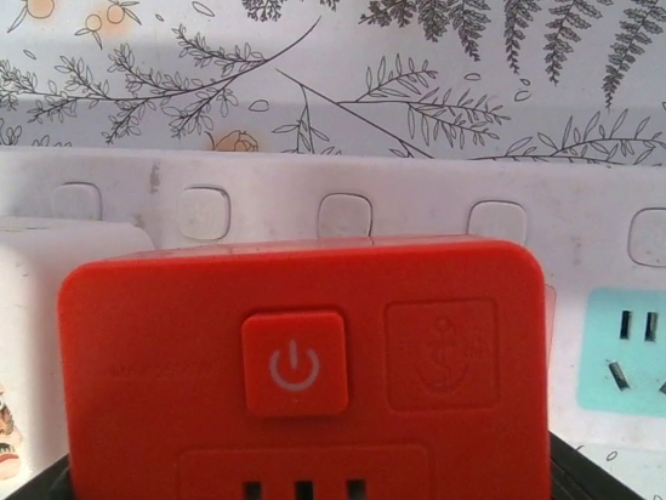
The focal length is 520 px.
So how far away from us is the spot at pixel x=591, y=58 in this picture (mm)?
approximately 166 mm
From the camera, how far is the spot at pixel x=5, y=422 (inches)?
approximately 4.0 in
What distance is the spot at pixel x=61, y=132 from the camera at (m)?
approximately 0.189 m
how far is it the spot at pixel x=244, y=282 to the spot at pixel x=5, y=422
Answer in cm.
approximately 7.5 cm
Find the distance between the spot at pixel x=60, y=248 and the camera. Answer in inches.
approximately 4.2 in
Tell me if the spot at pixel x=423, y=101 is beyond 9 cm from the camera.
yes
